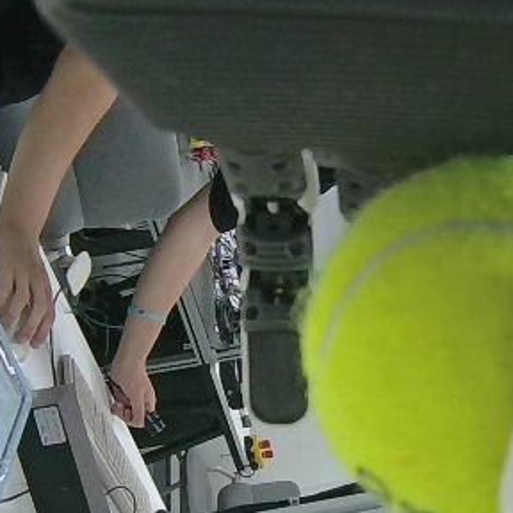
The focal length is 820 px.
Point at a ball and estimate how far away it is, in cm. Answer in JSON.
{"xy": [430, 303], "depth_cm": 10.9}
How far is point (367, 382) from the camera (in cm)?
11.8
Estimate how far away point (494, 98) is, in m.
0.099
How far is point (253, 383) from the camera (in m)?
0.214
